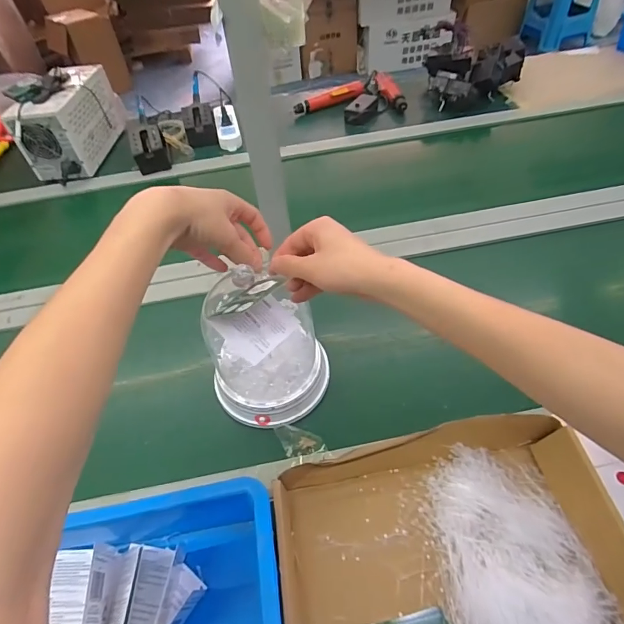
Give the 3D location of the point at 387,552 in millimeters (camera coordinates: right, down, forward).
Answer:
(75, 239, 406)

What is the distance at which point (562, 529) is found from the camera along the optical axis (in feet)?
1.304

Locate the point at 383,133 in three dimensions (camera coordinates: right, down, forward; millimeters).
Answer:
(164, -412, 940)

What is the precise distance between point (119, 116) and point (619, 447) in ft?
3.885

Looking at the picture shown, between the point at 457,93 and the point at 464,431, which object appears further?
the point at 457,93

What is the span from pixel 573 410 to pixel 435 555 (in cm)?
21.6

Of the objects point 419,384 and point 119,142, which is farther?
point 119,142

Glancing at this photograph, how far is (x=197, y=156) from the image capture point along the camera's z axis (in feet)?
3.204

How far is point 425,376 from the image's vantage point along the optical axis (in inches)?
22.33

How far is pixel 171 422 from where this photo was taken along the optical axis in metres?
0.594

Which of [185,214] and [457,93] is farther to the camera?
[457,93]

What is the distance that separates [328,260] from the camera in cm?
38.1

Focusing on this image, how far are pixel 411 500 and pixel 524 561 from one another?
0.110 metres

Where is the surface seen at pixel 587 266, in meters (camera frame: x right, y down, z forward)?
(1.121, -0.184, 1.662)

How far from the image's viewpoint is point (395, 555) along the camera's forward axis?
403 millimetres

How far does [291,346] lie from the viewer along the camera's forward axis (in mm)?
516

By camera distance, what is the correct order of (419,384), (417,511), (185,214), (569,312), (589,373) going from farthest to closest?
(569,312), (419,384), (417,511), (185,214), (589,373)

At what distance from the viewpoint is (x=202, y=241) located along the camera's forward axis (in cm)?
35.8

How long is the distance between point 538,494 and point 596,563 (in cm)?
6.9

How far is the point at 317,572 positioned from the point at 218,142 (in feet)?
2.881

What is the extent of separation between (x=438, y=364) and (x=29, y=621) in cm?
48.7

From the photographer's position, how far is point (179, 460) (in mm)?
597

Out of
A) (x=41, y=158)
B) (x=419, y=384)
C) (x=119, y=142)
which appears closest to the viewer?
(x=419, y=384)
